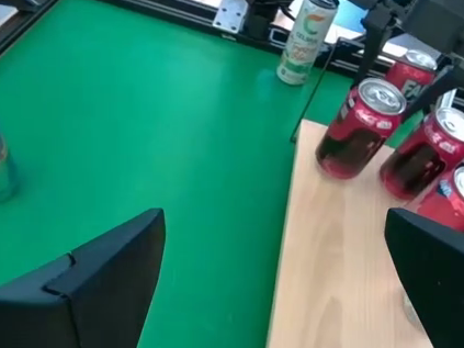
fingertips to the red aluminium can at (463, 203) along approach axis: 0.204 m.
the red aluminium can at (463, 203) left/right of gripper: Right.
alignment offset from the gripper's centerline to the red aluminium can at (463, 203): Right: 0.197 m, then down: 0.095 m.
